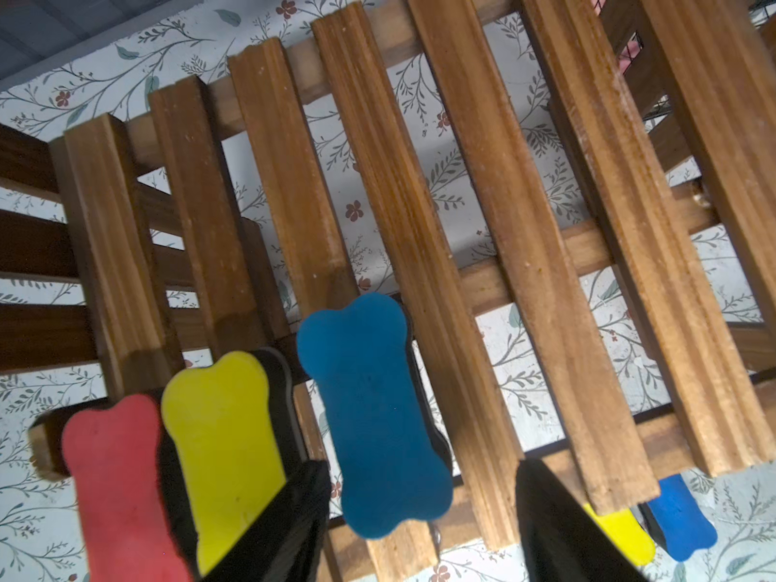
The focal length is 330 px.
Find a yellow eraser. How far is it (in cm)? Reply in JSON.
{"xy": [224, 444], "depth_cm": 11.0}
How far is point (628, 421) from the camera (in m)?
0.11
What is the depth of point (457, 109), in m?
0.12
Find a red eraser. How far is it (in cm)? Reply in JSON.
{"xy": [114, 479], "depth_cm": 11.1}
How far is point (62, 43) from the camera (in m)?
0.34
